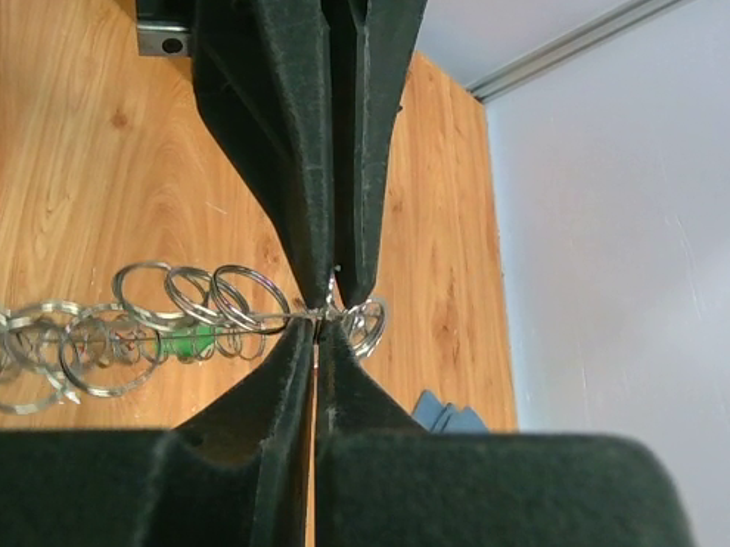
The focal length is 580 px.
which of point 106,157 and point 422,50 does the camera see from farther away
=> point 422,50
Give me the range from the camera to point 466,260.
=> 31 inches
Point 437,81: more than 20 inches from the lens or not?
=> yep
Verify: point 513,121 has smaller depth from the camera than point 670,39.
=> nope
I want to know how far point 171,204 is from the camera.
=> 18 inches
